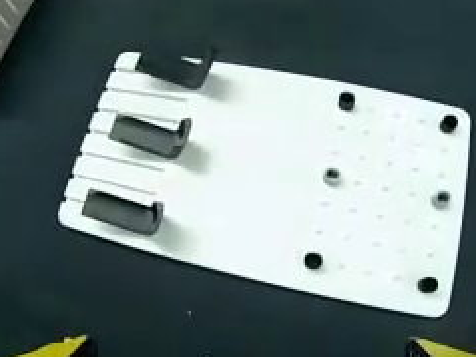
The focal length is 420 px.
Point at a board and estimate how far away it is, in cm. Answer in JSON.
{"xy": [385, 208], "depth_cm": 28.2}
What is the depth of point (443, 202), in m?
0.27
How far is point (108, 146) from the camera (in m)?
0.32
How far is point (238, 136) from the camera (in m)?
0.31
